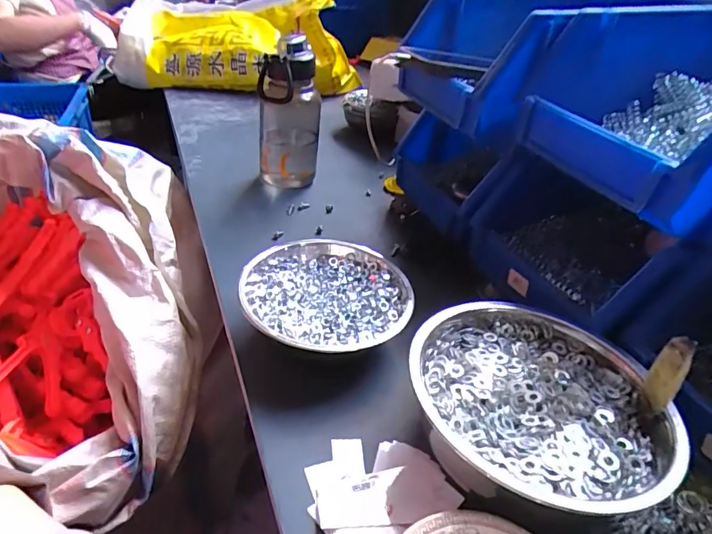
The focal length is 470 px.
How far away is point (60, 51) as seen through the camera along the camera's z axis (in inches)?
52.02

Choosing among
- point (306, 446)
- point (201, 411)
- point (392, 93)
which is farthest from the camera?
point (392, 93)

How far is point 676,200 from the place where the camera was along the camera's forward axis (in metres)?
0.369

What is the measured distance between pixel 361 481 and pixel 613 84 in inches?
18.44

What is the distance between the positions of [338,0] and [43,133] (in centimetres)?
87.9

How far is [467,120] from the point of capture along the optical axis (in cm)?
52.8

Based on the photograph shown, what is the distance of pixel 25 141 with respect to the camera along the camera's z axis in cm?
56.2

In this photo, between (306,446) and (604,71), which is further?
(604,71)

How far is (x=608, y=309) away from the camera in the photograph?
42.4 cm

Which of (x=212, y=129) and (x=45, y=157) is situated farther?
(x=212, y=129)

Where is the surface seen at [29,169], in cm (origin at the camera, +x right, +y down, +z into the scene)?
(-43.5, -12.9, 58.2)

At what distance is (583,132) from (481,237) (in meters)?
0.180

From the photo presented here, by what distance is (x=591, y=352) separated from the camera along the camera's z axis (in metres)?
0.420

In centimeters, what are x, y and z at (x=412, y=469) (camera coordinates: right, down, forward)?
(4.4, 16.0, 37.4)

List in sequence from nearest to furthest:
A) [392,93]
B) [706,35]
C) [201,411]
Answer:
[706,35] < [201,411] < [392,93]

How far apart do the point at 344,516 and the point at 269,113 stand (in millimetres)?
569

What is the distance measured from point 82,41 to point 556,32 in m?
1.359

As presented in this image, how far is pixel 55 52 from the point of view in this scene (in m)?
1.322

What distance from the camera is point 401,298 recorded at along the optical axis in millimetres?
471

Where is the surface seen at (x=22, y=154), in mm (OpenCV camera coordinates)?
(-432, -145, 567)

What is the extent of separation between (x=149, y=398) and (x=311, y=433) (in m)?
0.215

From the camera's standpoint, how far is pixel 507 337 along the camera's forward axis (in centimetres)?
42.6

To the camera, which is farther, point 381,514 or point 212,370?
point 212,370
